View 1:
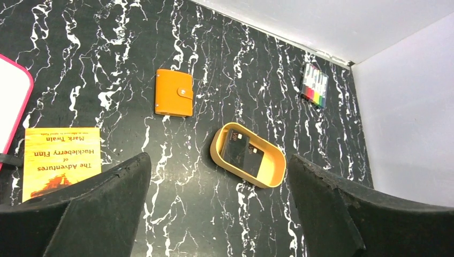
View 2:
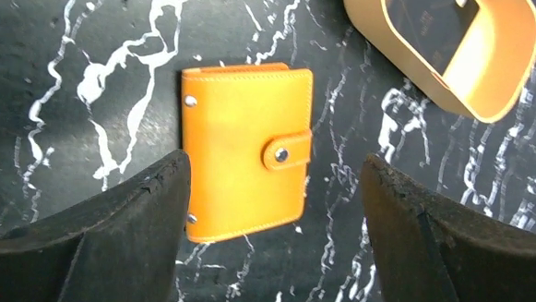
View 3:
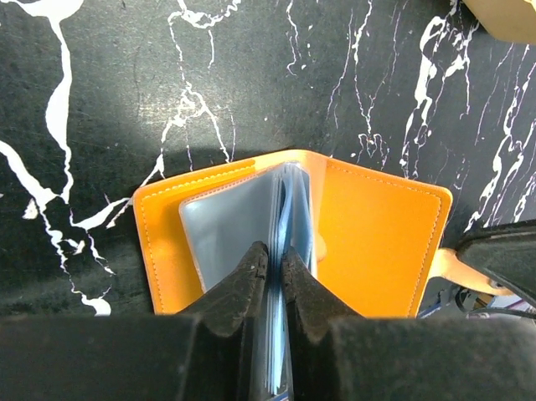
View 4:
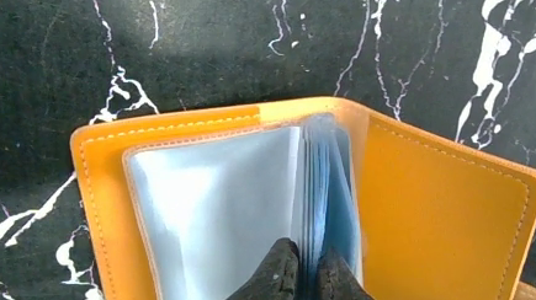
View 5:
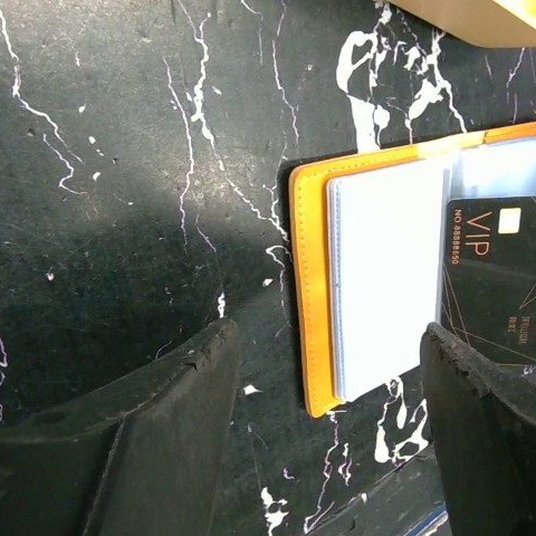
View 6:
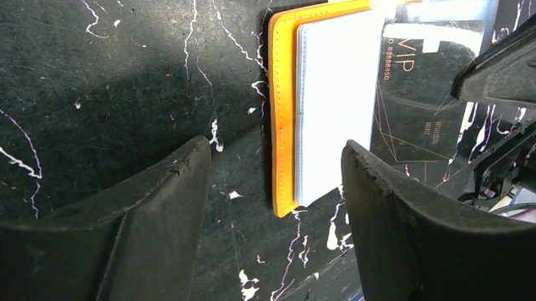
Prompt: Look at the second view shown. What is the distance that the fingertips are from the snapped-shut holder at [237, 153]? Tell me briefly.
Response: Estimated at 8.9 centimeters.

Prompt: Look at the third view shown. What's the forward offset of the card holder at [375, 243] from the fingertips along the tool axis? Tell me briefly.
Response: Approximately 1.5 centimeters.

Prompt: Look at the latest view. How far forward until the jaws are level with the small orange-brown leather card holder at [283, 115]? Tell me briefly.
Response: 1.9 centimeters ahead.

